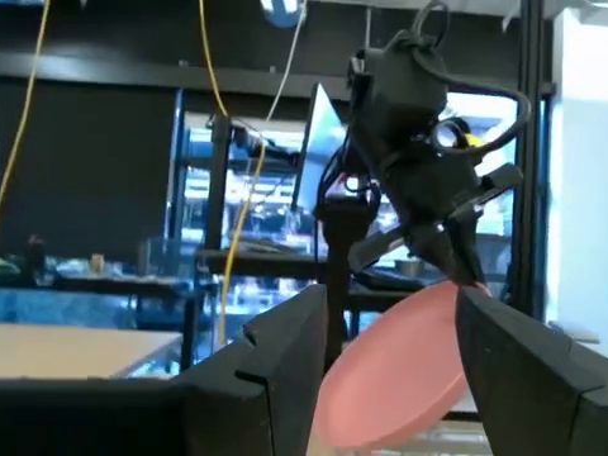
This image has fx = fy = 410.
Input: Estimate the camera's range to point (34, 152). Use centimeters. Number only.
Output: 316.3
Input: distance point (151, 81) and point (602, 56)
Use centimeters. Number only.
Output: 306.8
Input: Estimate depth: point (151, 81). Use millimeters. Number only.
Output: 3080
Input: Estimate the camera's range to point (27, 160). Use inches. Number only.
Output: 124.7
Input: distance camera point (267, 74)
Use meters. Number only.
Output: 2.973
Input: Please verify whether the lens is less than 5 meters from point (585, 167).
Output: Yes
